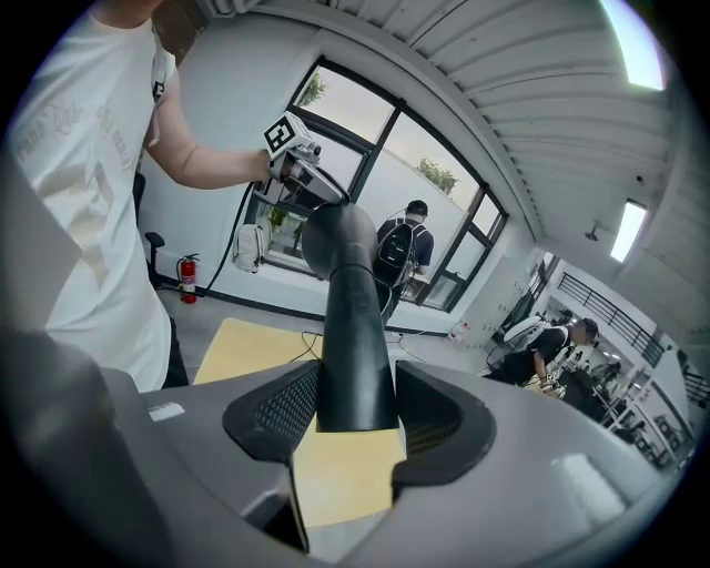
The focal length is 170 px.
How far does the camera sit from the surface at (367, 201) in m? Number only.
1.71
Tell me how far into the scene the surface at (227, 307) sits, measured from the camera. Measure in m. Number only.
1.46
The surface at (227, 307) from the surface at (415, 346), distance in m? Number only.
2.36
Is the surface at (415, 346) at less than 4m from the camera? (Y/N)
Y.
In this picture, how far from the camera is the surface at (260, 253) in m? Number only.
1.48
